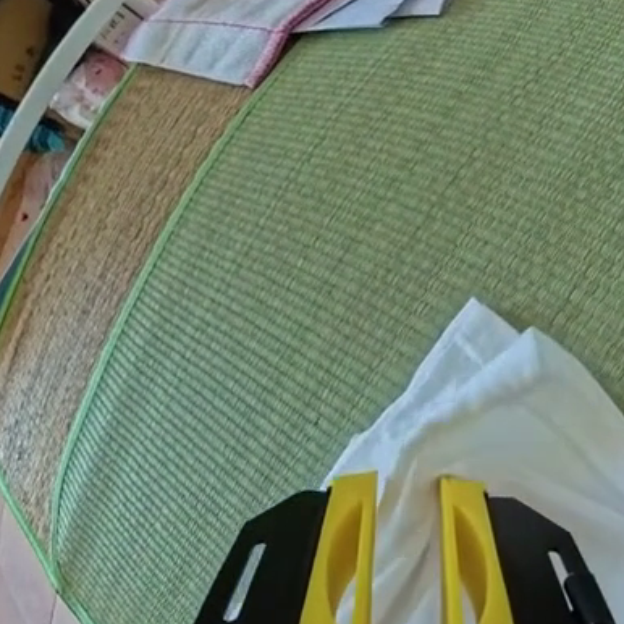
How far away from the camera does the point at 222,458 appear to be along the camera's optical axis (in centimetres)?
26.6

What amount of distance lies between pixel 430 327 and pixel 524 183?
0.093 meters

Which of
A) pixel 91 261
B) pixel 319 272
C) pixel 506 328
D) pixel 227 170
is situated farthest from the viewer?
pixel 91 261

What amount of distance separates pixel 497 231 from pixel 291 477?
0.546 feet

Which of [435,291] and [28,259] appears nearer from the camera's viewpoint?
[435,291]

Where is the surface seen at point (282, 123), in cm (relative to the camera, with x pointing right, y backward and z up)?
(-2.6, -34.4, 14.1)

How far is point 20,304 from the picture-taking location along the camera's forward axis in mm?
505

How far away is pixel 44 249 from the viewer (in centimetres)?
50.6

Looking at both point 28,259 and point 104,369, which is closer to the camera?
point 104,369

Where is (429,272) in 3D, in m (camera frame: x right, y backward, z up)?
(0.058, -0.236, 0.022)

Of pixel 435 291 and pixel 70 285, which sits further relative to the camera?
pixel 70 285

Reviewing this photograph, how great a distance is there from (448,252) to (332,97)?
0.539ft

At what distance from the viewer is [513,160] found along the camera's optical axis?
23.6 cm

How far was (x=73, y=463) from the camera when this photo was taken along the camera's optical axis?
0.358 metres

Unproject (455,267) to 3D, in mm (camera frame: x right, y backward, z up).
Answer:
(70, -229, 25)

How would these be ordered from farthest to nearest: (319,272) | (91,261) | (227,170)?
(91,261) → (227,170) → (319,272)

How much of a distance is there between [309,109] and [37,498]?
0.403 meters

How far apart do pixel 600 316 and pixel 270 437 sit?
0.182 m

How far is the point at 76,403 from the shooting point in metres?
0.381

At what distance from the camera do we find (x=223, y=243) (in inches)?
12.90

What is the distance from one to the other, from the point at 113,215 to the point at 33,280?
0.150 metres

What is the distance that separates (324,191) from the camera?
295 millimetres

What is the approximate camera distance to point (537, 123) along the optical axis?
0.237 metres
